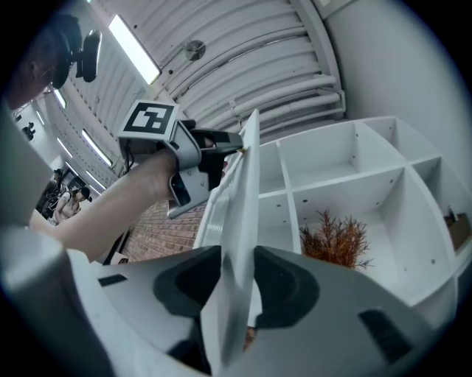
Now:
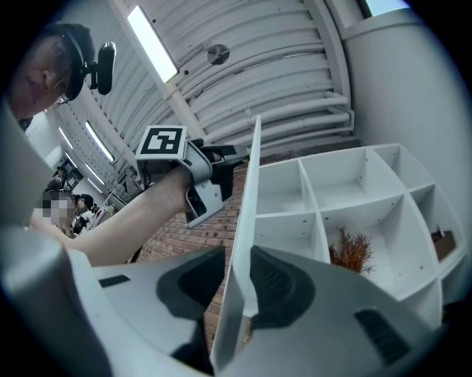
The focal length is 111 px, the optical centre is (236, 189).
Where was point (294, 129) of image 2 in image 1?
[281, 115]
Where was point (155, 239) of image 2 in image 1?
[151, 237]
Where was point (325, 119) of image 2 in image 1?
[313, 101]
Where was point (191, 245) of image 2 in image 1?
[181, 239]
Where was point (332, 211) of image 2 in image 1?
[309, 191]
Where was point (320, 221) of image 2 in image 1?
[291, 203]
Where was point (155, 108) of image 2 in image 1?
hidden
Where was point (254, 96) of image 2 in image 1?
[239, 86]
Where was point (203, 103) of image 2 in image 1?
[190, 100]
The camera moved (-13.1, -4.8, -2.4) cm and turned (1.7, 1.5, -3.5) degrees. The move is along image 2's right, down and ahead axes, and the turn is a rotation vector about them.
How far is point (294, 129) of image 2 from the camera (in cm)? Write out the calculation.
Match in image 1: (281, 115)
Lens distortion: too large to triangulate
Depth ≈ 91.9 cm
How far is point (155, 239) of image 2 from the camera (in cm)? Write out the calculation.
Match in image 1: (151, 237)
Lens distortion: too large to triangulate
Depth ≈ 104.7 cm
